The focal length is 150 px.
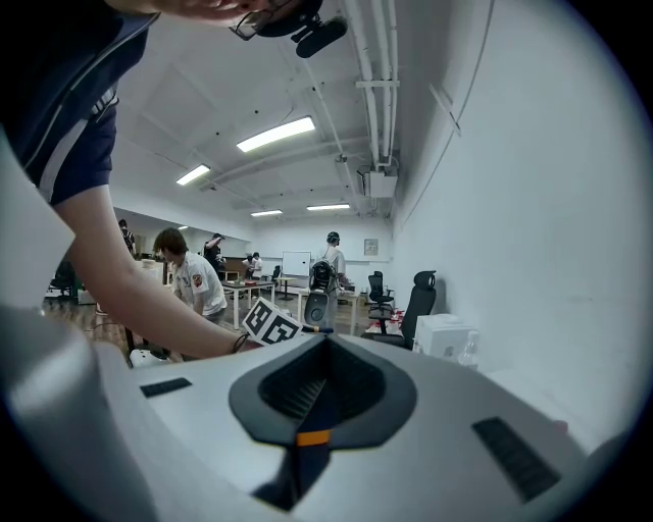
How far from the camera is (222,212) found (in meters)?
4.75

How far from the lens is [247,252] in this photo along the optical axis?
227.30 inches

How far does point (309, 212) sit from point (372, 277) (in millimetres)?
2976

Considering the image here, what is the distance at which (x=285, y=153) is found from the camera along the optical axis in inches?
108.19

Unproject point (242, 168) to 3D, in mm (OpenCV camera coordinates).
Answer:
(-2030, -2152, 3135)

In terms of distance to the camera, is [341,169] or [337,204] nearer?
[341,169]

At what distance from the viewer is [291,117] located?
199.7 centimetres

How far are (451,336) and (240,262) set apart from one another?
6507mm

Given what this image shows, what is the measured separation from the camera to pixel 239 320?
265.6cm

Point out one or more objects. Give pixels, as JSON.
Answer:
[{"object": "orange band", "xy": [313, 438]}]

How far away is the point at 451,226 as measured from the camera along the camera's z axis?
1.01m

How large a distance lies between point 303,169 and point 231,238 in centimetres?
388.8

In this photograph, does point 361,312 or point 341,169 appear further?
point 361,312

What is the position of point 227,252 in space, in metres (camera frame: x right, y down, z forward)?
(-3.732, -0.210, 5.185)

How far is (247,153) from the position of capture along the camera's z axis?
110.53 inches

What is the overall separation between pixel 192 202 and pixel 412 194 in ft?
18.92

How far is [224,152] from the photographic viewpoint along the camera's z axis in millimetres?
2691

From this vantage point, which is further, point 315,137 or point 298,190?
point 298,190
